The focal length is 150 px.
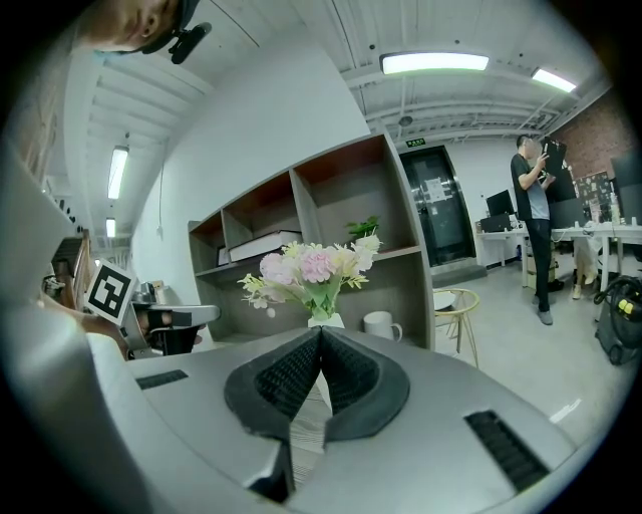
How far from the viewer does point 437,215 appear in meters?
2.892

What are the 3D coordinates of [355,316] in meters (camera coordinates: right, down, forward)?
(0.118, 0.202, 0.475)

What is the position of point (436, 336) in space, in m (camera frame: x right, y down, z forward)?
(0.348, 0.242, 0.354)

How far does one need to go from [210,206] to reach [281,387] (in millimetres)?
981

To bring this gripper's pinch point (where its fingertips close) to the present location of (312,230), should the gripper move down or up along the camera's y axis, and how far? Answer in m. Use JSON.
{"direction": "up", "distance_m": 0.126}

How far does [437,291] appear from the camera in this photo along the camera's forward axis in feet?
3.622

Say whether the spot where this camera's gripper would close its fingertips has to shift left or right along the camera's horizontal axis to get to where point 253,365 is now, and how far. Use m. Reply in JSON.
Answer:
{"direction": "left", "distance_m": 0.024}

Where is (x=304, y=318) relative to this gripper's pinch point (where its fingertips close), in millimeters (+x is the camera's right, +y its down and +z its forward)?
(-51, 186, 442)

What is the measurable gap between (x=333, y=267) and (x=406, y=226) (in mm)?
301

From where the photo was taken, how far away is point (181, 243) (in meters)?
0.925

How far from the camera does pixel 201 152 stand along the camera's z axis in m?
0.797

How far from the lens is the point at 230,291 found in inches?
28.36

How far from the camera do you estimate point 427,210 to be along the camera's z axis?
2.974 metres

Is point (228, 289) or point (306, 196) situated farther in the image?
point (228, 289)

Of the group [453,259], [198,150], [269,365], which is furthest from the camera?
[453,259]

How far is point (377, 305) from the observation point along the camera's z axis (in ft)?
1.470

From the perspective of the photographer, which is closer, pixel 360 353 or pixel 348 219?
pixel 360 353

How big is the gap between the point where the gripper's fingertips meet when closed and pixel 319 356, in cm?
2.3

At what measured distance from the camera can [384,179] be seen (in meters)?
0.414

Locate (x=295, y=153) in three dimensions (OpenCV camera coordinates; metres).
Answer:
(-0.095, -0.400, 0.523)

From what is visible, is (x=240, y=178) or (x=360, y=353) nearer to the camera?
(x=360, y=353)

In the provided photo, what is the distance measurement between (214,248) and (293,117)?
805 millimetres

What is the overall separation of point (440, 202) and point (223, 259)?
409.8cm

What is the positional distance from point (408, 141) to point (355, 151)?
3607mm

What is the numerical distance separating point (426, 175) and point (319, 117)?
3.722 metres

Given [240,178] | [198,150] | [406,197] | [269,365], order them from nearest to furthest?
[269,365], [406,197], [240,178], [198,150]

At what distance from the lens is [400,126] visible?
2.244m
